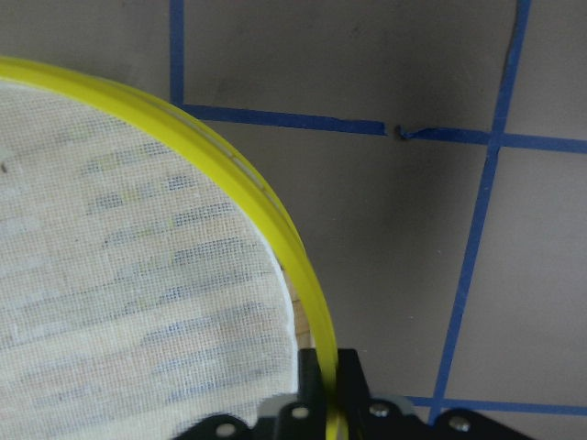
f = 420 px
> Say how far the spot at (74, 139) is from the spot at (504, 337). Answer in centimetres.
36.3cm
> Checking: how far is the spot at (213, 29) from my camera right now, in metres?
0.295m
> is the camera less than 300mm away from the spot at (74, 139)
yes
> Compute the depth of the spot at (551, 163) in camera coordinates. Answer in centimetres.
32.4cm
